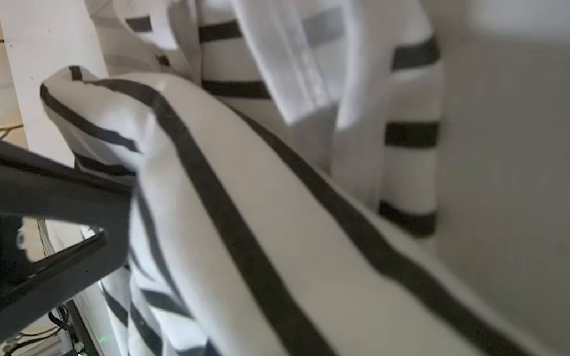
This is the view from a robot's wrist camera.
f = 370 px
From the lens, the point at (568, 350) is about 7.6 cm away.
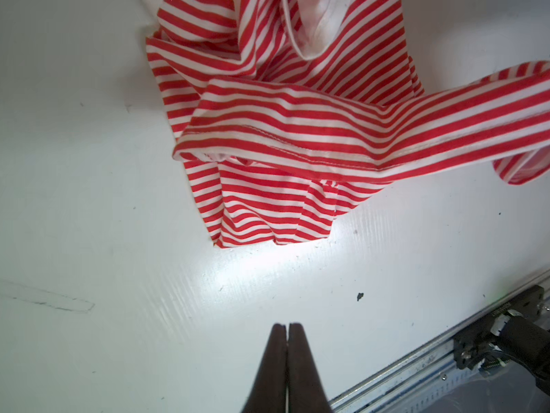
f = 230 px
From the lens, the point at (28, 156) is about 17.5 cm away.
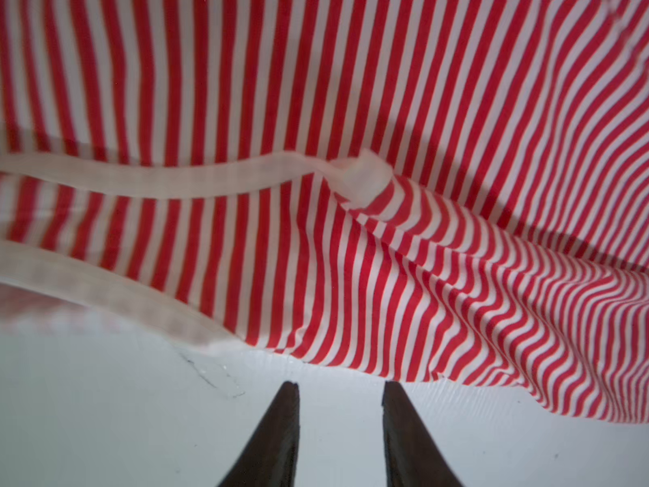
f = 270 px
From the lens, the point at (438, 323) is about 15.3 cm away.
